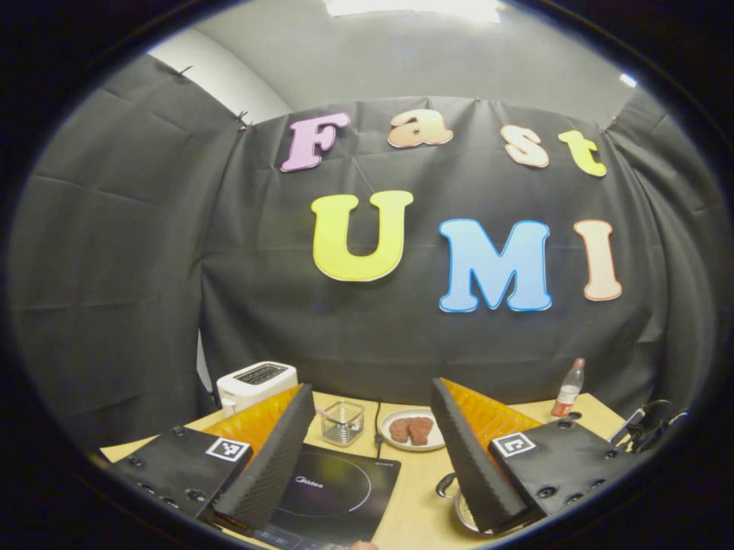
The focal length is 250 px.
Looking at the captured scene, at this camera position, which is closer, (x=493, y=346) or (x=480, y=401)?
(x=480, y=401)

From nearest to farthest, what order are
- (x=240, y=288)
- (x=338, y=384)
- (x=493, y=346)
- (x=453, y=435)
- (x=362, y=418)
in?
1. (x=453, y=435)
2. (x=362, y=418)
3. (x=493, y=346)
4. (x=338, y=384)
5. (x=240, y=288)

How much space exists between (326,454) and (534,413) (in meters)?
0.627

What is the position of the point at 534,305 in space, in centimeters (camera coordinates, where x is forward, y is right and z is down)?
(63.4, 52.6, 10.8)

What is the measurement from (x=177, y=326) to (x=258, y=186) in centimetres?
74.9

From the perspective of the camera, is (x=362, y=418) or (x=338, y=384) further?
(x=338, y=384)

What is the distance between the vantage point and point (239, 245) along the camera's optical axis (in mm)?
884

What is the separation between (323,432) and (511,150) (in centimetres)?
121.4

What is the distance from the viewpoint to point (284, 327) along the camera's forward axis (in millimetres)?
807

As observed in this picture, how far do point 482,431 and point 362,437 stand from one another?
0.588 meters

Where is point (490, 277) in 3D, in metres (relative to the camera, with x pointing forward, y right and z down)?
(0.683, 0.379, 0.008)

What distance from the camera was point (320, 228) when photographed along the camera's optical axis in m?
0.822

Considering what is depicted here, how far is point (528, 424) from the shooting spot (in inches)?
2.87

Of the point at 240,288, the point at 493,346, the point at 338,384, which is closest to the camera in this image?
the point at 493,346

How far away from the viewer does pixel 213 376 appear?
87.0 centimetres

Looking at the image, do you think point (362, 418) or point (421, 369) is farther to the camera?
point (421, 369)

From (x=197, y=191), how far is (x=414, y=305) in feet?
3.482

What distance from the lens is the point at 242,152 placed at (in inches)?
40.27

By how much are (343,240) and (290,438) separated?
2.440 feet

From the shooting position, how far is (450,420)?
0.319 feet

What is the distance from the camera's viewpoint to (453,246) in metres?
0.721

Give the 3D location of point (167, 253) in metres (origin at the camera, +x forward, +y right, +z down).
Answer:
(0.708, -0.770, -0.101)

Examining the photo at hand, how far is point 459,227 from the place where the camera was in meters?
0.723
